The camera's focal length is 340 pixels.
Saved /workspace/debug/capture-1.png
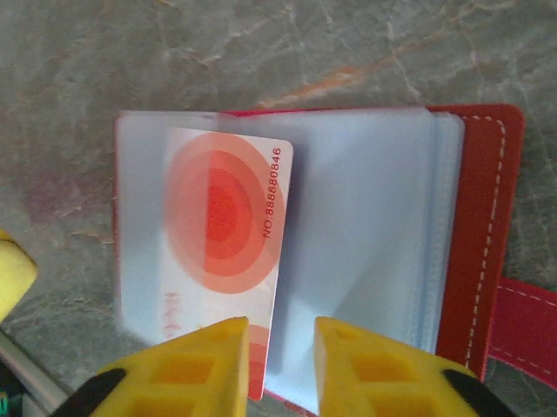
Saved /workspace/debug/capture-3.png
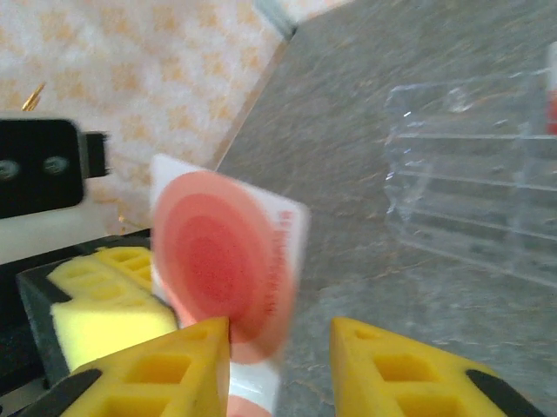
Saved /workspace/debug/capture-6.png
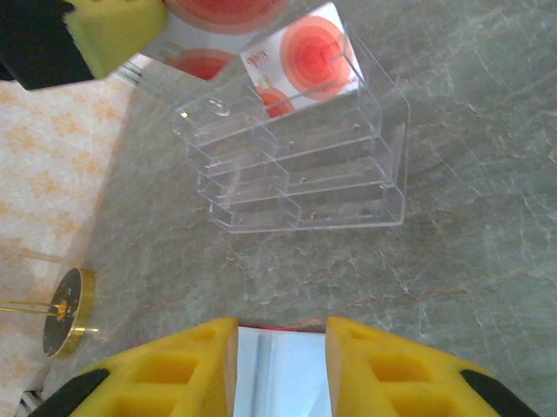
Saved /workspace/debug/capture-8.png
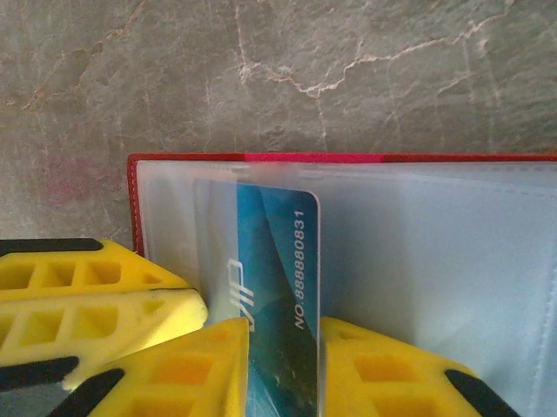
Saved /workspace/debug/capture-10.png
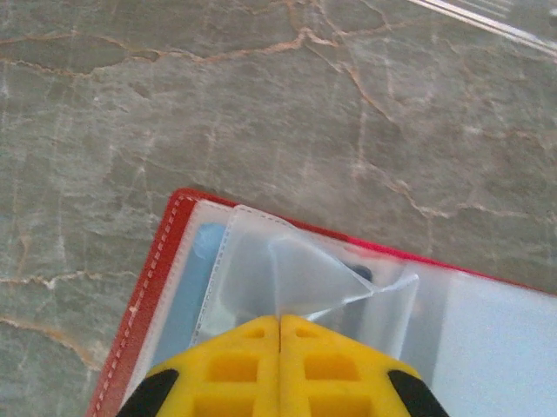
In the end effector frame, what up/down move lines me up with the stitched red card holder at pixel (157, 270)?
Up by 6 millimetres
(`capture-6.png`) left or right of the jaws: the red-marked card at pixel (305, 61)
Right
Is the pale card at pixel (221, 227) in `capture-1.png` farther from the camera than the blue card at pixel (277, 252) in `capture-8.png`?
Yes
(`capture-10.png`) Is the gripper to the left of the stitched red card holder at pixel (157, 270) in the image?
No
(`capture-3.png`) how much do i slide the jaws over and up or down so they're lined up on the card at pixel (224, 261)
Left by 15 millimetres; up by 21 millimetres
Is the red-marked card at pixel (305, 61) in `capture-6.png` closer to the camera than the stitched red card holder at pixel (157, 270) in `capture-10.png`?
No
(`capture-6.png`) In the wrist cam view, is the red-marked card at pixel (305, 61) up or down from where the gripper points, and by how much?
Up by 60 millimetres
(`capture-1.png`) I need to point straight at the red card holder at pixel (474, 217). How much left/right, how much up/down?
Right by 47 millimetres; up by 33 millimetres
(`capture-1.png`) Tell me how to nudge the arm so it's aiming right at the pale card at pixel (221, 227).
Left by 20 millimetres; up by 18 millimetres
